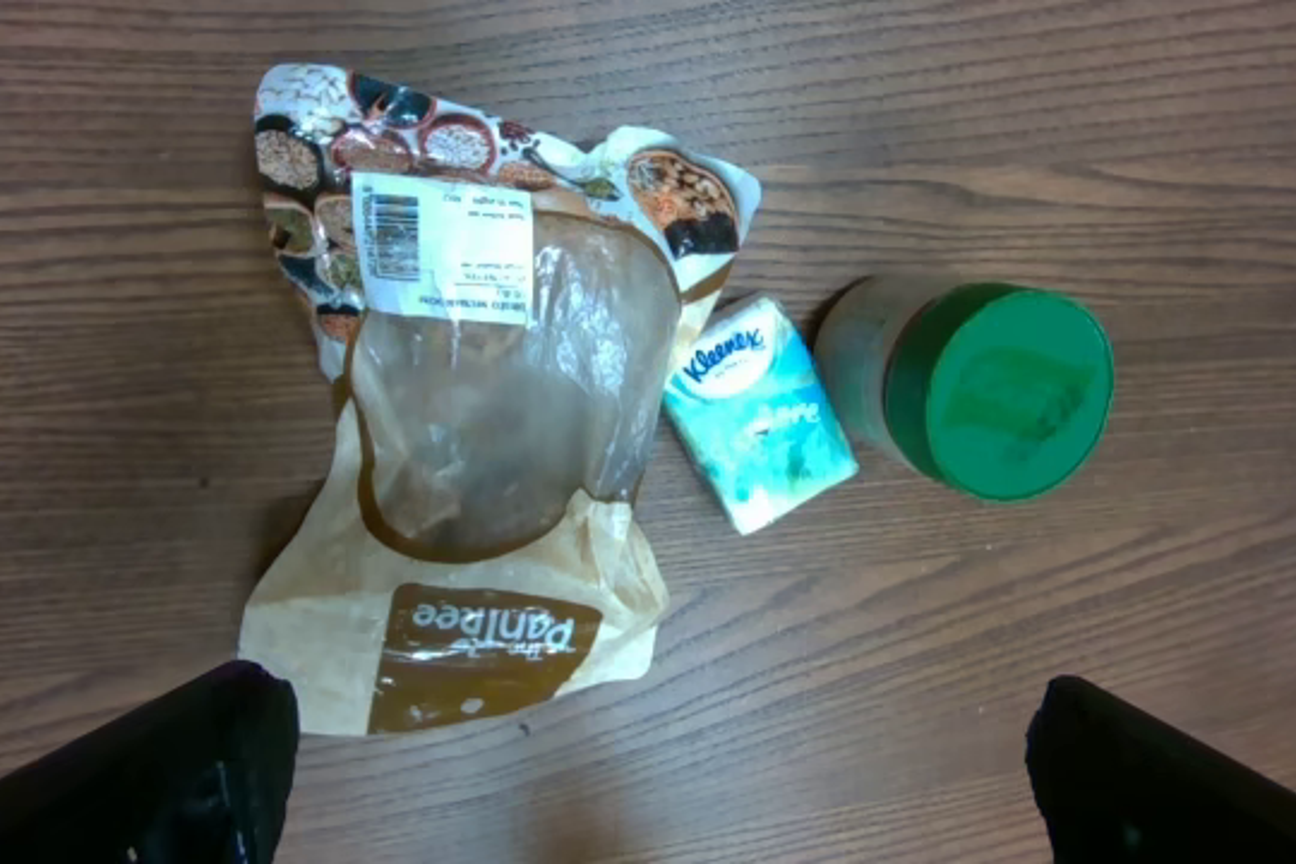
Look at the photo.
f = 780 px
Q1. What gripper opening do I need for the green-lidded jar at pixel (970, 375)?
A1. 6.3 cm

